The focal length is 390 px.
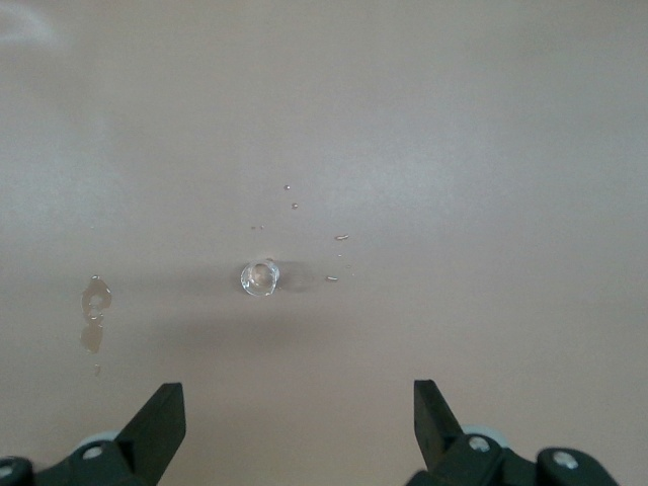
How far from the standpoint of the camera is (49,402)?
631 millimetres

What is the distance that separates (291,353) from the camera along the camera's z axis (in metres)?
0.630

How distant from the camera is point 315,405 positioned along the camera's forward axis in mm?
636

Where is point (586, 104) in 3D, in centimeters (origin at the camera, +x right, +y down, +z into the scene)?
(40.6, -21.8, 60.5)

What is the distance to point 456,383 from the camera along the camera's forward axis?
2.088 feet

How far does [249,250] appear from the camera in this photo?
2.023ft

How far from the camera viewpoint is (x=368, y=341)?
2.065ft

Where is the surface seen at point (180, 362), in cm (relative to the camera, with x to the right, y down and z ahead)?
(-23.4, 19.1, 62.8)

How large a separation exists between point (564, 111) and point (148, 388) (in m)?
0.794

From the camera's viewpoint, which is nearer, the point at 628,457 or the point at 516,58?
the point at 516,58

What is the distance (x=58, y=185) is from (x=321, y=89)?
0.437 metres

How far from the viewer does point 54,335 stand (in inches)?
24.54

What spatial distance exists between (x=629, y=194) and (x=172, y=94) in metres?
0.733

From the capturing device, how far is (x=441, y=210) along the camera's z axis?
2.018 feet

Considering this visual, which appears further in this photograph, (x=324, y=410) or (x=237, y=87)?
(x=324, y=410)

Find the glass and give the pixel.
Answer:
[259, 278]

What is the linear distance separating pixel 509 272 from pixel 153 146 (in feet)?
1.953
